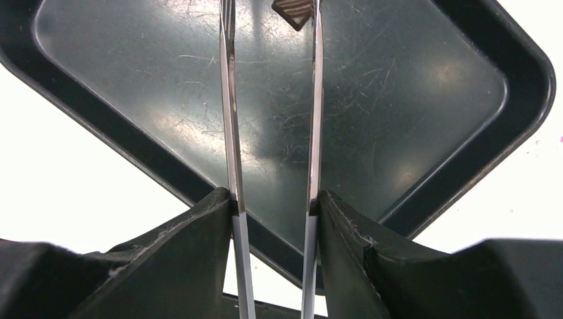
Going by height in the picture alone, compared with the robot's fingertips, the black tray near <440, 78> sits higher.
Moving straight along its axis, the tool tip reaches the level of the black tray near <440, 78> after 9.9 cm.
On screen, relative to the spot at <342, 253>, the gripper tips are higher.
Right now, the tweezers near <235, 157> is 3.0 cm from the gripper tips.
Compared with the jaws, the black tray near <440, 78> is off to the right.
